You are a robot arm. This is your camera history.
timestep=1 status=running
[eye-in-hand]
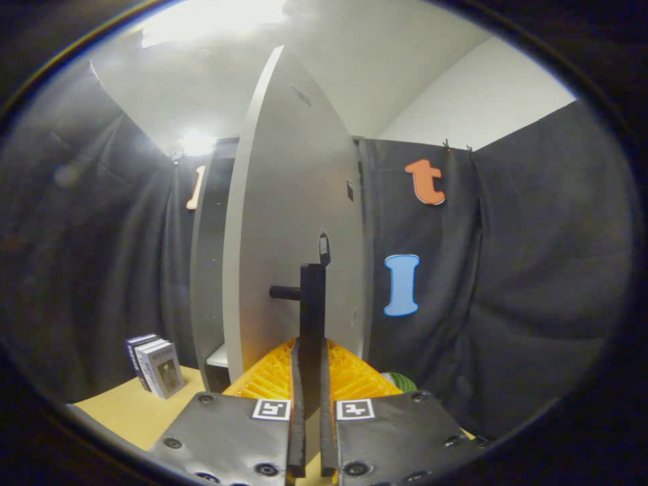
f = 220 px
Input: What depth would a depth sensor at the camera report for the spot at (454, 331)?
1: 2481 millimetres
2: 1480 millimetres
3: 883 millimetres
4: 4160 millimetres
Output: 3
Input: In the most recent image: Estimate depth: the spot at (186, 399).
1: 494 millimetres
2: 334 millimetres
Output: 1
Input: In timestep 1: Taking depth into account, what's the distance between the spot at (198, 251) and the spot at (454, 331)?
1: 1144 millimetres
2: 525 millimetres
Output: 1
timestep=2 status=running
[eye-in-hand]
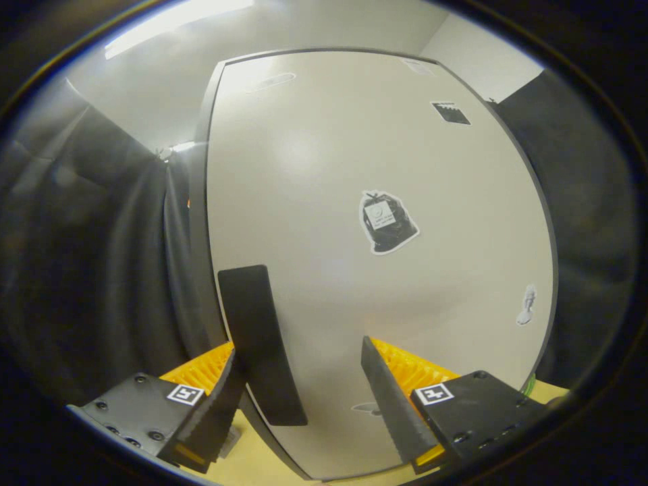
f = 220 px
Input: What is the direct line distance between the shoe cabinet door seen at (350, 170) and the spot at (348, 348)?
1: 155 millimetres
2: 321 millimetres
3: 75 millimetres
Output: 1
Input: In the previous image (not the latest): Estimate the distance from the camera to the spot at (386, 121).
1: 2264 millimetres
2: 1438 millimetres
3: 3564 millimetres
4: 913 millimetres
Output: 1
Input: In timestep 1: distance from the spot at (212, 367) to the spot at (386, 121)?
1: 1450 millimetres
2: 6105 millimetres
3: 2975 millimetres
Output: 3
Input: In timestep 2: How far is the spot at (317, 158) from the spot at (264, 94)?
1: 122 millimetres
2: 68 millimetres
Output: 1
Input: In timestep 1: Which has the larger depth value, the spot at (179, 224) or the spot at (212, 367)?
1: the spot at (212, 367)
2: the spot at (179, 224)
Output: 2
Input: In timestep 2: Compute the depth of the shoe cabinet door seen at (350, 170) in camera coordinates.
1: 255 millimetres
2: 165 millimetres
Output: 2
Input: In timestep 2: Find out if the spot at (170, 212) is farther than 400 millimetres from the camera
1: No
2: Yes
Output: 2
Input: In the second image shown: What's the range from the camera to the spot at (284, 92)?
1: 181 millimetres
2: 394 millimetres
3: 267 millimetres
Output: 1
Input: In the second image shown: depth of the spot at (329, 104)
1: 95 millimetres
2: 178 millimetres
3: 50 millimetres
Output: 2
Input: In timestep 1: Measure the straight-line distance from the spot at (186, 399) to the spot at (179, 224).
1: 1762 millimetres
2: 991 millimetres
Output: 2
